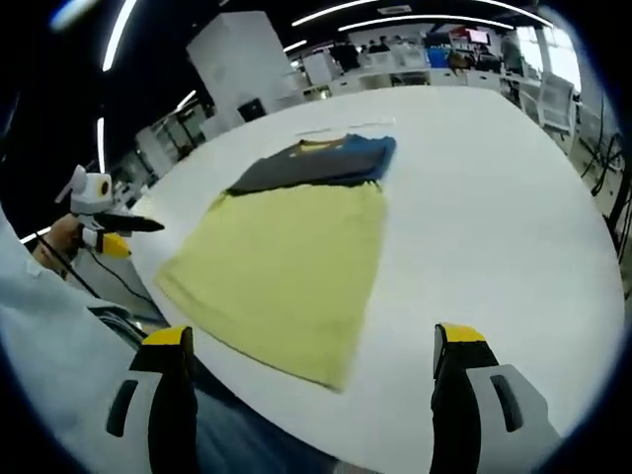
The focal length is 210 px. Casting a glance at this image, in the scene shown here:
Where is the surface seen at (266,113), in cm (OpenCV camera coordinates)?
(-67.6, -182.4, 263.9)

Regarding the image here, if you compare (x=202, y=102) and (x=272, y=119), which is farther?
(x=202, y=102)

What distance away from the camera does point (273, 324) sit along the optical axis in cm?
18.4

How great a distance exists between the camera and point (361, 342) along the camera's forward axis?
14.5 cm

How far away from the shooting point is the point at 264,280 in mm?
227

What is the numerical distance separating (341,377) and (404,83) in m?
4.614

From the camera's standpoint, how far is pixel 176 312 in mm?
242

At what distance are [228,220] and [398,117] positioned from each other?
1.572 ft

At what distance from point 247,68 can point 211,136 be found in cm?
139.5

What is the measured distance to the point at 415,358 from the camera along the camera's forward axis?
0.392 ft

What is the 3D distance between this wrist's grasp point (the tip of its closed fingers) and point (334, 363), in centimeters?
4.4

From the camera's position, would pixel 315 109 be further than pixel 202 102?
No

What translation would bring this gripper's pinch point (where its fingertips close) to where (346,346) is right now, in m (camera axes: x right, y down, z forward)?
(0.015, 0.030, 0.019)

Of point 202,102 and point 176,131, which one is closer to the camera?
point 202,102

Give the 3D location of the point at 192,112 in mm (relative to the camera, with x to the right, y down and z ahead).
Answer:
(-3357, -3502, 4374)

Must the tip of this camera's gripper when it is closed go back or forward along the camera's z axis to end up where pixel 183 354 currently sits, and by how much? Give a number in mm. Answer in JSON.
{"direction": "back", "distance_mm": 57}

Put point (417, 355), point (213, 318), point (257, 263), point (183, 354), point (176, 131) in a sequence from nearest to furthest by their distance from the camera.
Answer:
1. point (183, 354)
2. point (417, 355)
3. point (213, 318)
4. point (257, 263)
5. point (176, 131)

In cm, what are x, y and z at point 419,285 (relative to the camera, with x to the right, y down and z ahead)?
(9.1, 4.1, 15.8)

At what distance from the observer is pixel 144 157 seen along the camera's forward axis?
426.4 cm

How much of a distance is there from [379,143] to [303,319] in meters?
0.321

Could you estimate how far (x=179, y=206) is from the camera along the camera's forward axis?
1.877ft

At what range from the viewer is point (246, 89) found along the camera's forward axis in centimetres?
239.9

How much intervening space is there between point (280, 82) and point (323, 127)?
2464 millimetres

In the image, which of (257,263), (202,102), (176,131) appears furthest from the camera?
(176,131)

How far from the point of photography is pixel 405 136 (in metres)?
0.354

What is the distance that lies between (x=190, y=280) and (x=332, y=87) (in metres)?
2.529

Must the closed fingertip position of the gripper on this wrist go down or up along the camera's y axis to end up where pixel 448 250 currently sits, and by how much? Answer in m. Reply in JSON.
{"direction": "up", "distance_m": 0.043}
